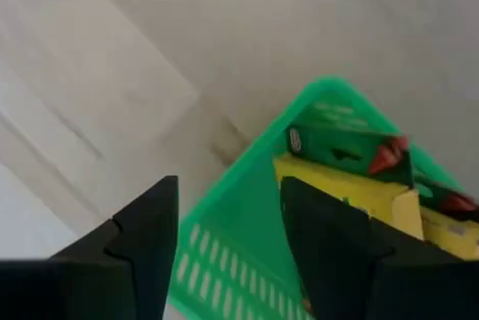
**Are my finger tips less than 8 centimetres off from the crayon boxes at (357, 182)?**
yes

